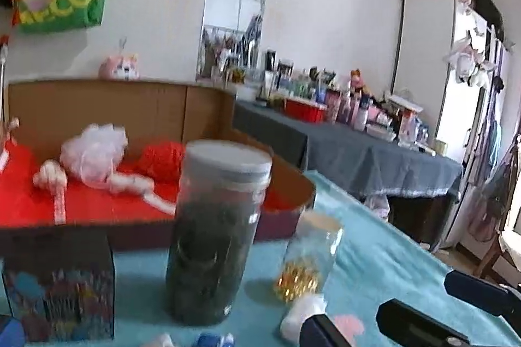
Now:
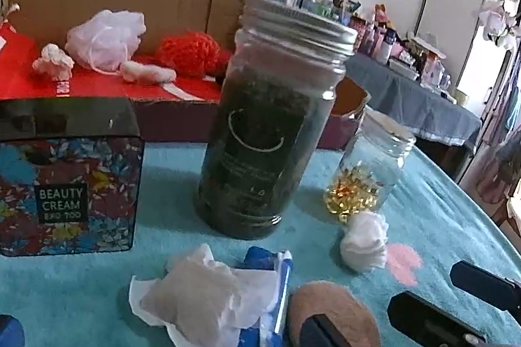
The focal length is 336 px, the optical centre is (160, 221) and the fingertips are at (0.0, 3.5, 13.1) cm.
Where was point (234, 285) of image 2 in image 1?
out of view
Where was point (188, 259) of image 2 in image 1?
[152, 344]
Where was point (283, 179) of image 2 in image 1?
[224, 283]
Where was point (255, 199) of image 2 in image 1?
[205, 299]
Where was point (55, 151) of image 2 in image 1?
[56, 277]
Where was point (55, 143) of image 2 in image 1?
[55, 272]
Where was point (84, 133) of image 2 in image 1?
[74, 266]
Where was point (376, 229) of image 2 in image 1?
[312, 310]
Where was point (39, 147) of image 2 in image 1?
[44, 274]
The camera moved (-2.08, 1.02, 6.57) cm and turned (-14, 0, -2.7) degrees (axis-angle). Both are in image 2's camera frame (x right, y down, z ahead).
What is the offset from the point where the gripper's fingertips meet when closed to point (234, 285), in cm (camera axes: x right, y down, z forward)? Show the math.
Same point in image 1: out of view, so can't triangulate
Estimated depth: about 13.6 cm
Right of the camera: about 3.1 cm
Down from the camera: about 2.7 cm
From the fingertips = (right, down, depth) - fingertips = (3.1, 2.7, 13.6) - (0.0, 3.5, 13.1) = (3.1, -0.8, 0.5) cm
Between the fingers? maybe
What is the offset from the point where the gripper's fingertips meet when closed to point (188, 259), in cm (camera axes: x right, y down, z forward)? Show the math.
Same point in image 1: (152, 344)
Lens distortion: small
Corrected for the turn = (152, 344) rotated by (14, 0, 2.7) degrees = (149, 256)
Disparity in x = 149 - 188 = -39 px
Pixels from centre = 149 - 160 = -11 px
Depth = (focal length * move right - pixels from centre * move ahead) / disparity = (336 * (-2.08) - (-11) * 6.57) / (-39) = (-698.88 - (-72.27)) / (-39) = -626.61 / (-39) = 16.1 cm
Right of the camera = (x - centre x) * depth / focal length = (188 - 160) * 16.1 / 336 = 1.3 cm
Down from the camera = (y - centre y) * depth / focal length = (259 - 221) * 16.1 / 336 = 1.8 cm
From the fingertips = (right, down, depth) - fingertips = (1.3, 1.8, 16.1) - (0.0, 3.5, 13.1) = (1.3, -1.7, 3.0) cm
Between the fingers? no
